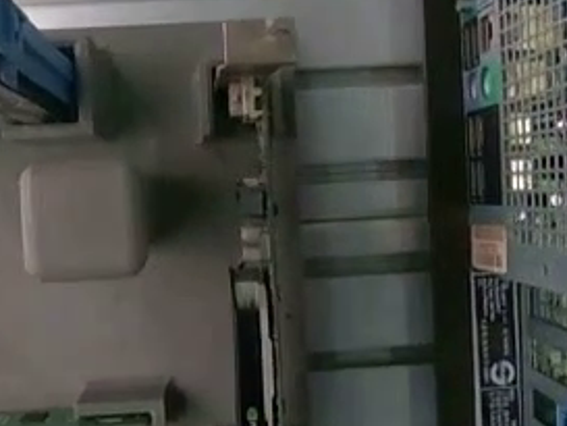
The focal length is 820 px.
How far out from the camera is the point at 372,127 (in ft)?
1.148

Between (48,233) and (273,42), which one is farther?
(273,42)

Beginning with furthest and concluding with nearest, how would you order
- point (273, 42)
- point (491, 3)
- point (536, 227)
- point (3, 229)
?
point (3, 229) > point (491, 3) > point (536, 227) > point (273, 42)

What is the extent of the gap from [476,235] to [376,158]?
5.4 centimetres

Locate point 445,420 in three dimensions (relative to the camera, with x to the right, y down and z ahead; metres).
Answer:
(0.067, 0.086, 0.341)

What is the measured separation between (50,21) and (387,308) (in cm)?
18.7

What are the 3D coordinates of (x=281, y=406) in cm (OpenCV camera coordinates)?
(-0.1, 6.4, 27.1)

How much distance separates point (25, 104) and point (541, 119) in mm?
161

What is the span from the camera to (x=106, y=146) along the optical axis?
1.096 feet

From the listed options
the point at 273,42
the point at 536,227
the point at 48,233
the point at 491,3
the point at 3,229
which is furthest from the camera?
the point at 3,229

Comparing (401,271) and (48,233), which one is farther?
(401,271)

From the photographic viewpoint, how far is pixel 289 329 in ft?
1.127

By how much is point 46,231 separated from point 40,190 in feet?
0.033

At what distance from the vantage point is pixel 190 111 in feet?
1.106

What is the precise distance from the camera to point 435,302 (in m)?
0.338

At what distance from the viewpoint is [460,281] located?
337 mm

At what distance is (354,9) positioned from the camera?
1.142ft

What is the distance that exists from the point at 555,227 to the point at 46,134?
0.177 metres

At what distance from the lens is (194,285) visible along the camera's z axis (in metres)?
0.340

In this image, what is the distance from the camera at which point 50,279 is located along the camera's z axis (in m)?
0.198

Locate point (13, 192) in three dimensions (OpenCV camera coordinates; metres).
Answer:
(-0.110, -0.008, 0.330)

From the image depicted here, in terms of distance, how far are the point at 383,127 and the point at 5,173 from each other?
15.8 cm

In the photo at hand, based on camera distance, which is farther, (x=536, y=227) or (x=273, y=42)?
(x=536, y=227)
